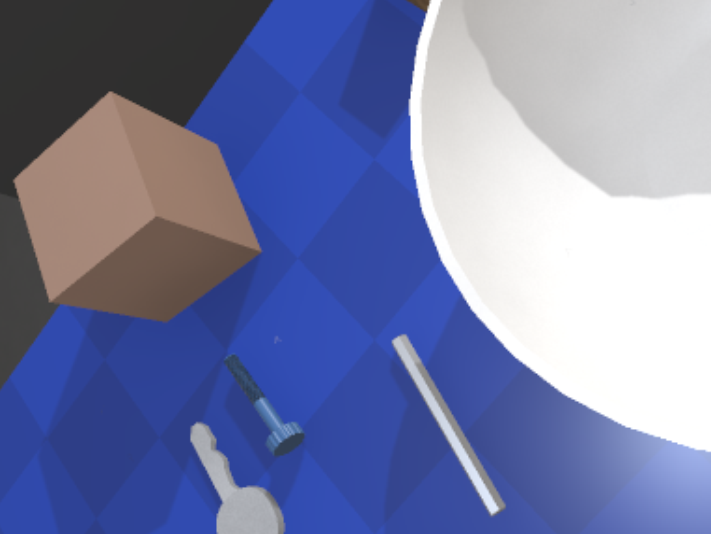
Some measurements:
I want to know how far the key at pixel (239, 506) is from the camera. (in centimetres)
24.2 centimetres
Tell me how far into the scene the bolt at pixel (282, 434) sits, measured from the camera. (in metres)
0.230 metres
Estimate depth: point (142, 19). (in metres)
0.661 metres
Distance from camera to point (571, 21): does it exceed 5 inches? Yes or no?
yes
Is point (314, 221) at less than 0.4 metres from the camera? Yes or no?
yes
